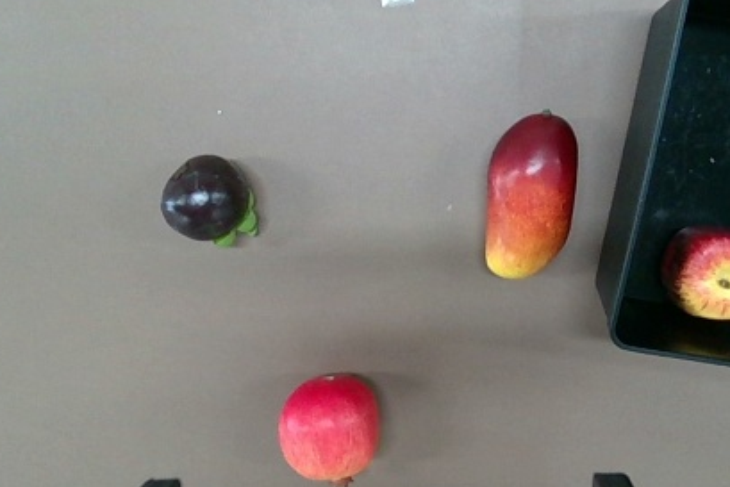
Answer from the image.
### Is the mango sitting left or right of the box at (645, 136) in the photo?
Left

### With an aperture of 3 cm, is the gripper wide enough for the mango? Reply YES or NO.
NO

